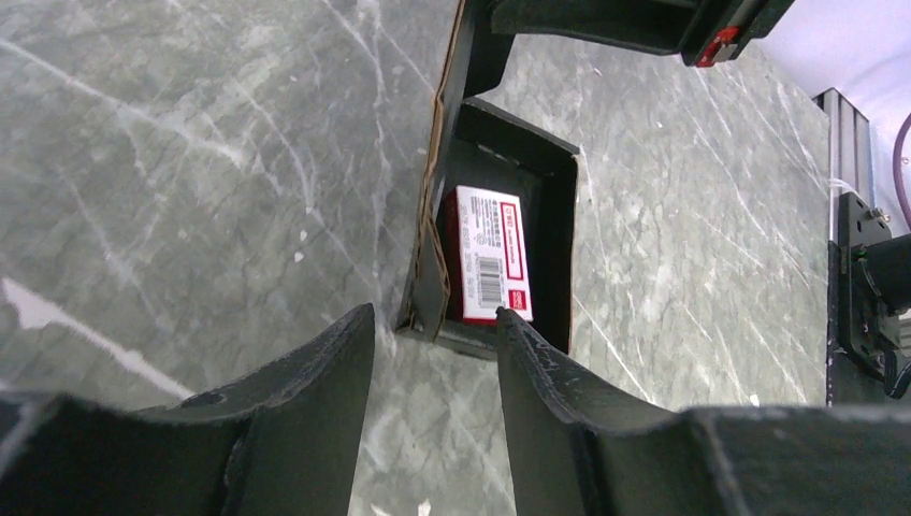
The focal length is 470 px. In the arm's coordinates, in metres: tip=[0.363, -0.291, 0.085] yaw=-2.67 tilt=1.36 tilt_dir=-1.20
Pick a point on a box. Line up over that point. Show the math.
Box: at (485, 253)
Going straight down, the gripper lands at: (376, 361)
Offset right in the image ≈ 0.044 m
Offset up in the image ≈ 0.054 m
Image right, in the arm's axes = (cos(yaw), sin(yaw)) = (cos(-2.67), sin(-2.67)) = (-0.891, -0.454)
Image up, in the arm's axes = (-sin(yaw), cos(yaw)) = (0.454, -0.891)
Move = offset right × image right + offset up × image up = 0.044 × (-0.891, -0.454) + 0.054 × (0.454, -0.891) = (-0.015, -0.068) m
New position = tip + move = (0.363, -0.291) + (-0.015, -0.068) = (0.348, -0.359) m
Length of the move = √((-0.015)² + (-0.068)²) = 0.070 m
Lined up before the move (within 0.02 m)? 0.070 ≥ 0.02, so no
